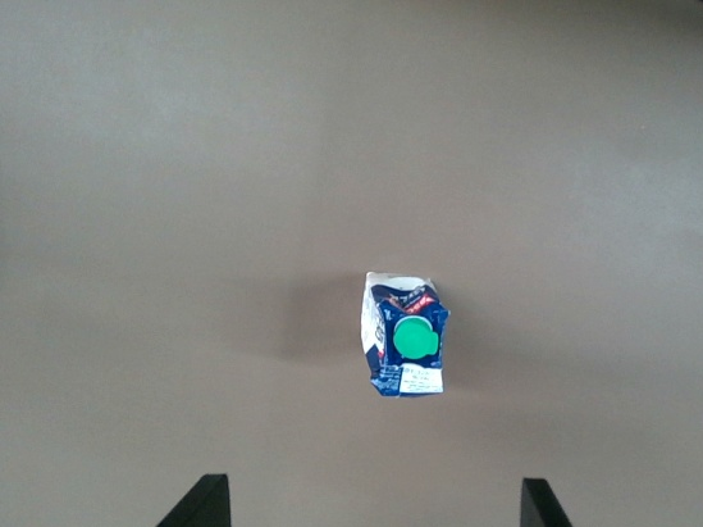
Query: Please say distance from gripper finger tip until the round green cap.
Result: Around 23.5 cm.
